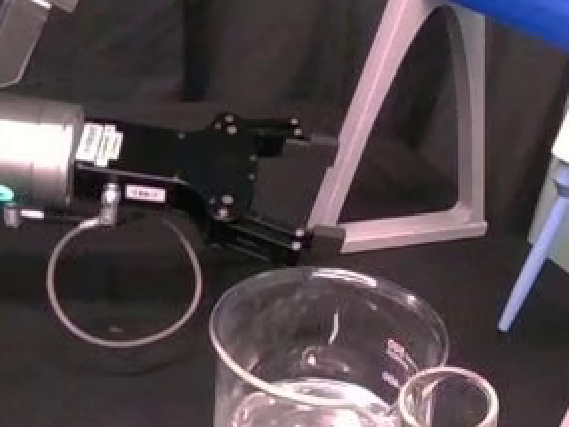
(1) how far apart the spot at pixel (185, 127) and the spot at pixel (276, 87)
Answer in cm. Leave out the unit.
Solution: 14.9
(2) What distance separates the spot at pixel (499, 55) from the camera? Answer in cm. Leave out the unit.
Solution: 95.3
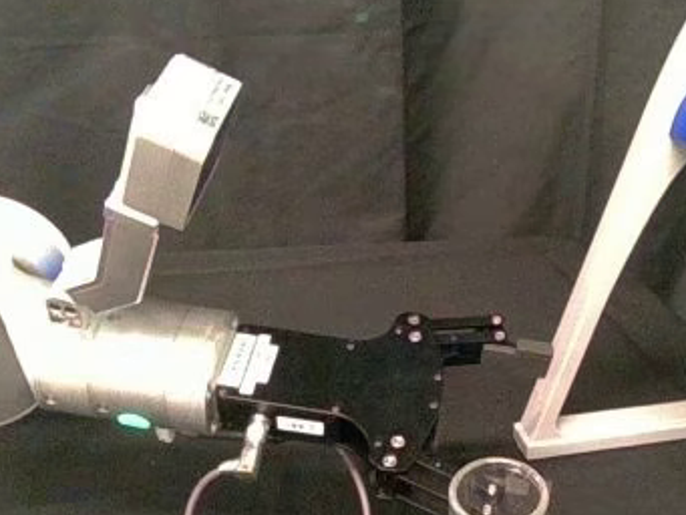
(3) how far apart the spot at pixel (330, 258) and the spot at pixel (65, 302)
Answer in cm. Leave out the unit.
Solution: 45.7
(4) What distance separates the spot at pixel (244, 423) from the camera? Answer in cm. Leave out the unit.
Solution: 35.5
